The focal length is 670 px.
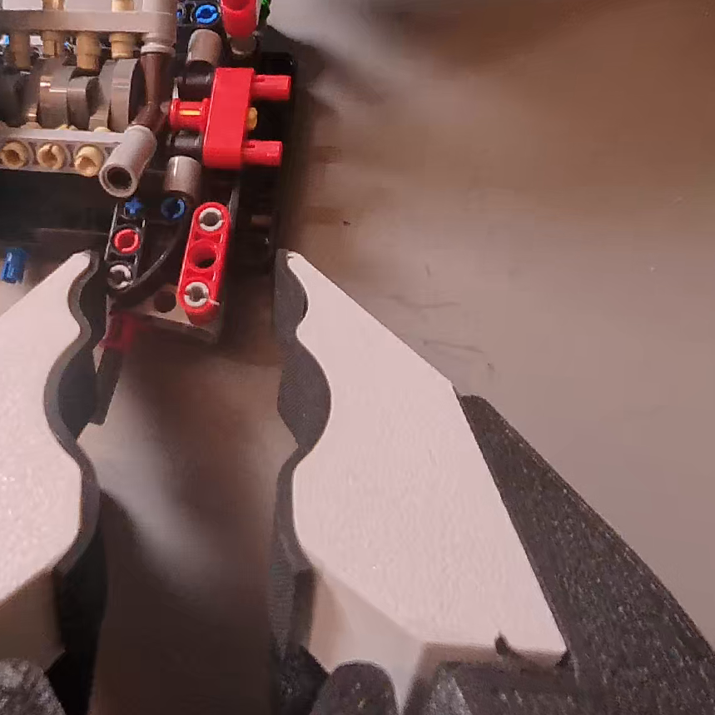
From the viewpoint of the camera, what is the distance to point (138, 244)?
0.409ft

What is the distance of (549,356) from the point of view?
158 millimetres

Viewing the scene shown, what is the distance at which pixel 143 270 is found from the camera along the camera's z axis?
5.03 inches

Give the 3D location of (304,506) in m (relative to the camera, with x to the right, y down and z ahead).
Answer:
(-0.007, 0.017, 0.079)

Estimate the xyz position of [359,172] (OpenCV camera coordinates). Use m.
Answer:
(-0.001, -0.045, 0.164)

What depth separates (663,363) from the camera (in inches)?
6.29

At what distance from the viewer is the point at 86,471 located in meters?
0.076

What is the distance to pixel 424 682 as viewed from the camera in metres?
0.069

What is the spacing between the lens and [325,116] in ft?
0.549

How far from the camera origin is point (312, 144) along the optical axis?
165 mm

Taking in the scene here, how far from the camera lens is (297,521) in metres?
0.077
